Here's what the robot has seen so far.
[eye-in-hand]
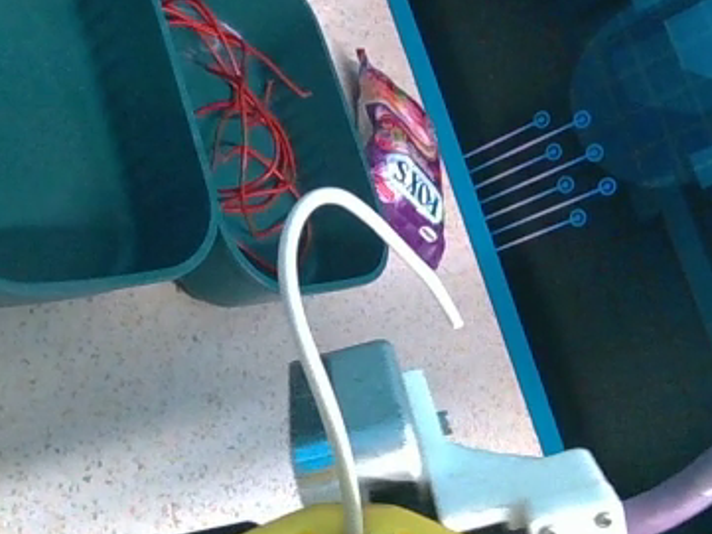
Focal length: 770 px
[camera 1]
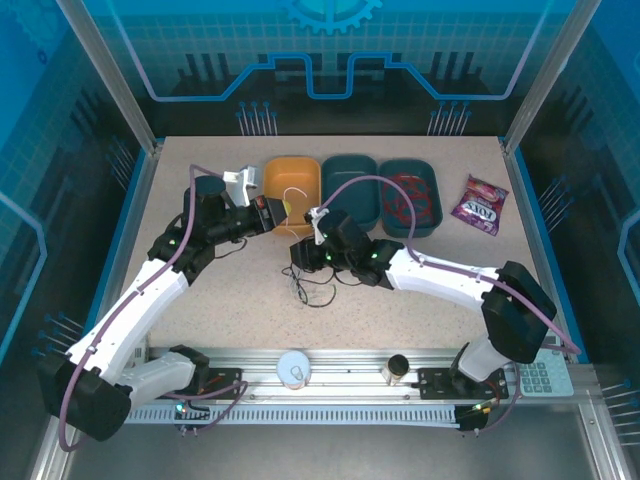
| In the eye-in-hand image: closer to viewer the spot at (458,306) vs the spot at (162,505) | The spot at (162,505) |
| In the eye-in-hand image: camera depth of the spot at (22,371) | 36.9 centimeters |
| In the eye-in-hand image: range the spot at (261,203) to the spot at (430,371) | 21.4 centimeters |
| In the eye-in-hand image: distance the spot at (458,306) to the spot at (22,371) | 43.5 centimeters |
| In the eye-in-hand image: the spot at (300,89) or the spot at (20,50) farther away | The spot at (300,89) |
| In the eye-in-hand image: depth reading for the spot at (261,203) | 54.1 centimeters |
